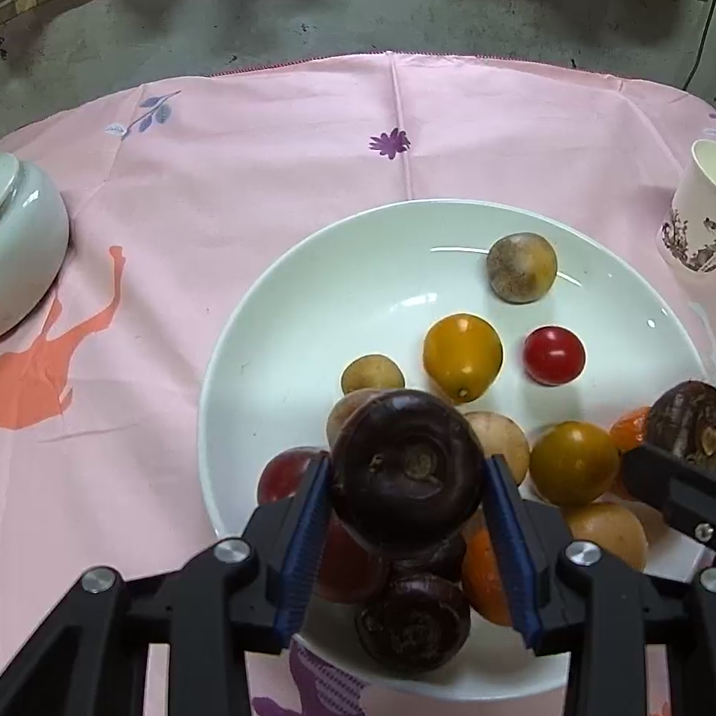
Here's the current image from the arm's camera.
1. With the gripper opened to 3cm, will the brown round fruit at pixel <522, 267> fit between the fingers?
no
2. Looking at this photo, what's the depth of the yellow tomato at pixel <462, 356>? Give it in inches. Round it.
8in, roughly.
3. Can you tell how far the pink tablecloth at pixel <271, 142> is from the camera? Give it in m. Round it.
I'd estimate 0.32m.
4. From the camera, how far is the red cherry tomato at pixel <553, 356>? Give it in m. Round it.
Its depth is about 0.22m.
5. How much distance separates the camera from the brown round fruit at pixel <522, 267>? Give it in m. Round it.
That's 0.24m.
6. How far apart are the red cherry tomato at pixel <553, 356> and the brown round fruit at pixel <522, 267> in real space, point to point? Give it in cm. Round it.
Close to 5cm.
